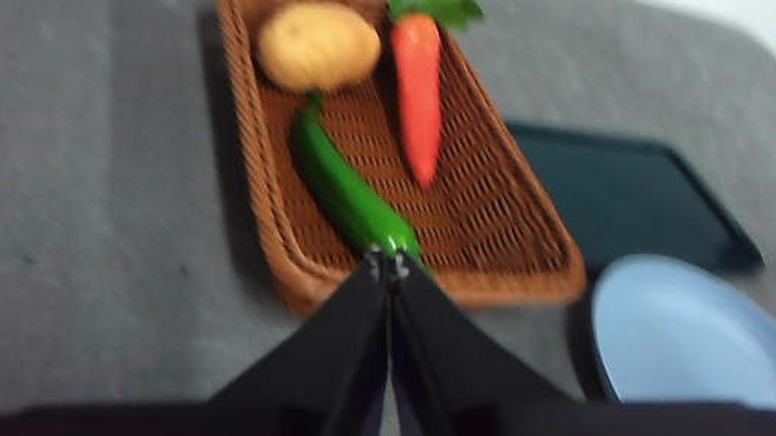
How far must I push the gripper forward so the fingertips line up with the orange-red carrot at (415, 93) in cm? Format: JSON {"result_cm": 35}
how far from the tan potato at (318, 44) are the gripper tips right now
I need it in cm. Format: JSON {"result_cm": 34}
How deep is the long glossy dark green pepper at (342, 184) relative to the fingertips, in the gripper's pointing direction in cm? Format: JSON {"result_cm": 24}
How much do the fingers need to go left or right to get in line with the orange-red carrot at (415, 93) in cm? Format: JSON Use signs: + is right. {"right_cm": 2}
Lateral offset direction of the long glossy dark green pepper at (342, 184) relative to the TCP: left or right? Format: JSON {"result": "left"}
